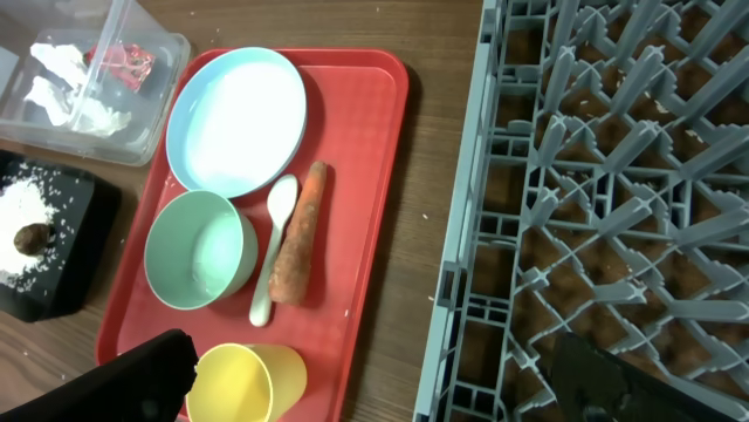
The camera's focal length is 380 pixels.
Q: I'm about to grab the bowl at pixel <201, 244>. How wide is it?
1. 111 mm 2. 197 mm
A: 1. 111 mm
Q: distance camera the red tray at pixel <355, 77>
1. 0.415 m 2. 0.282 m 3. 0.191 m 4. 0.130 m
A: 1. 0.415 m
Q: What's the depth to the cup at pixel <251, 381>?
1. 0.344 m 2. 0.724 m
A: 1. 0.344 m
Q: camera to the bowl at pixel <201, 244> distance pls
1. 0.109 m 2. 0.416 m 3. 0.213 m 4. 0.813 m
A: 2. 0.416 m
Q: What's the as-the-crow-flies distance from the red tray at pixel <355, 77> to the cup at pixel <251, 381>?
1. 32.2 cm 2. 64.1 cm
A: 1. 32.2 cm
